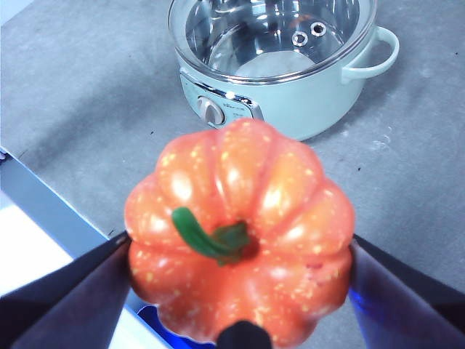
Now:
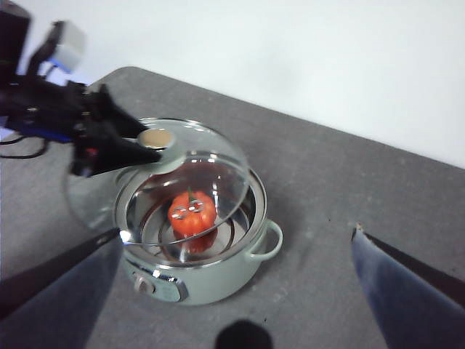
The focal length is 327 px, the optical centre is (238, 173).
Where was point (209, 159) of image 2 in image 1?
out of view
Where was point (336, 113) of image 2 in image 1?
out of view
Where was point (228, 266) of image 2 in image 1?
[317, 84]
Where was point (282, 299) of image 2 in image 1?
[382, 147]
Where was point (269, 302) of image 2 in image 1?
[364, 150]
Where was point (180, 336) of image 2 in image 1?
hidden
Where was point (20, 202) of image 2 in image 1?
[77, 45]
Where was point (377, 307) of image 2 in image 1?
on the gripper
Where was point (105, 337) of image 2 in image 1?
hidden
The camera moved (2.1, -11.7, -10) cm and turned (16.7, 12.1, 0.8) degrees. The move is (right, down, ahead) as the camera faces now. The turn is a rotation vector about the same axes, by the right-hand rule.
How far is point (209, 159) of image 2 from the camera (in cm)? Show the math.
In image 1: out of view, so can't triangulate
Estimated depth ≈ 57.3 cm
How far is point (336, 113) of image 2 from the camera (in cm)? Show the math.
In image 1: out of view, so can't triangulate
Estimated depth ≈ 83.2 cm
